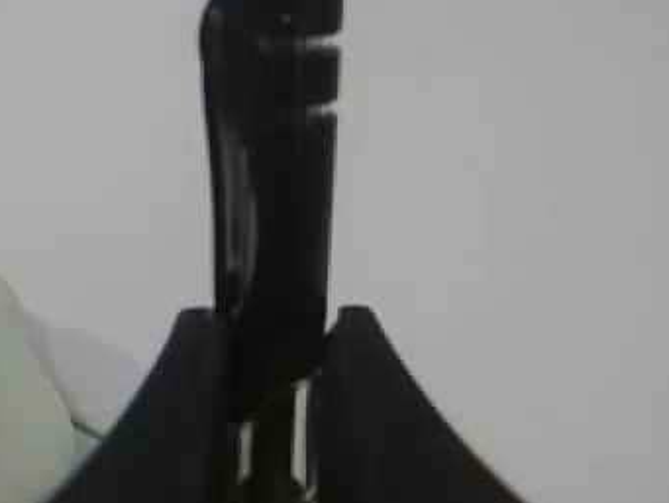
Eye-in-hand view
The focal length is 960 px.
the point at (438,445) z-depth: 8.8 centimetres.
the point at (244,321) vs the point at (583,75) farther: The point at (583,75).
the point at (99,274) camera distance: 40.0 centimetres.
estimated depth of the point at (420,59): 57.9 centimetres.
